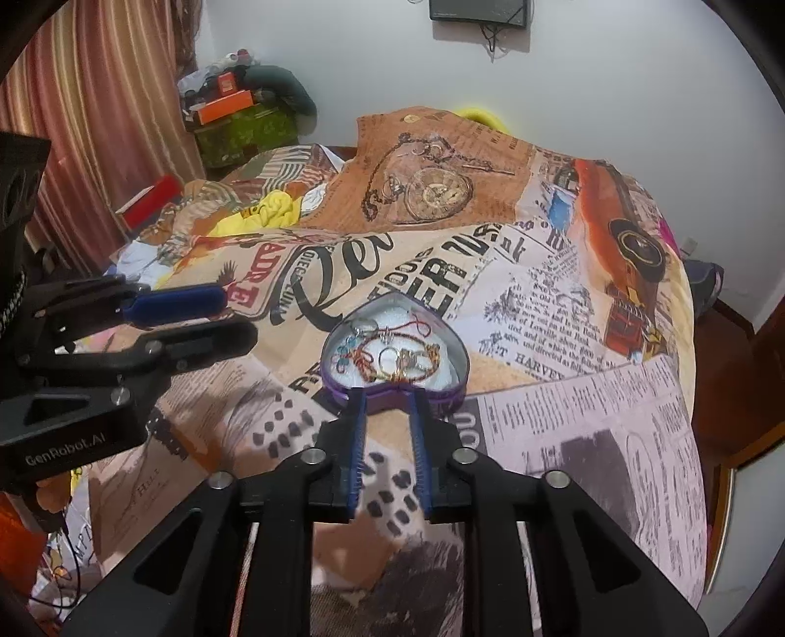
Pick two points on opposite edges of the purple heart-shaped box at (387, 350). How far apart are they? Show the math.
Real size ≈ 10.1 cm
Endpoints: (324, 343), (469, 359)
Size in the image = √((469 - 324)² + (359 - 343)²) = 146 px
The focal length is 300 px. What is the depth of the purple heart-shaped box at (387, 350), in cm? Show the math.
Depth = focal length × real size / size in the image = 300 × 10.1 / 146 = 20.8 cm
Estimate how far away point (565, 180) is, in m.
0.547
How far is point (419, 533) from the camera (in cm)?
14.3
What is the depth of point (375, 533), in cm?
14.0
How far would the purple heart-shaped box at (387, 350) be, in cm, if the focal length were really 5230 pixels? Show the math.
Depth = focal length × real size / size in the image = 5230 × 10.1 / 146 = 361.8 cm
